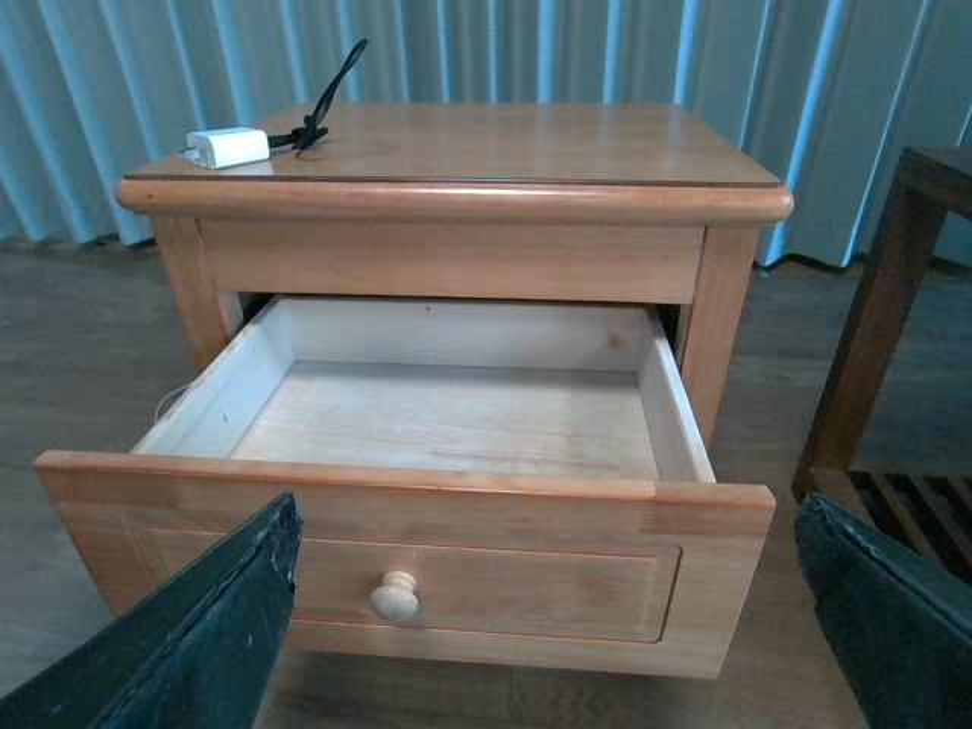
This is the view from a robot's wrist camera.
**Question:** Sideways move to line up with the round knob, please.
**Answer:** 5.5 cm to the left

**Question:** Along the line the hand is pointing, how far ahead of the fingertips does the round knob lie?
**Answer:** approximately 13.7 cm

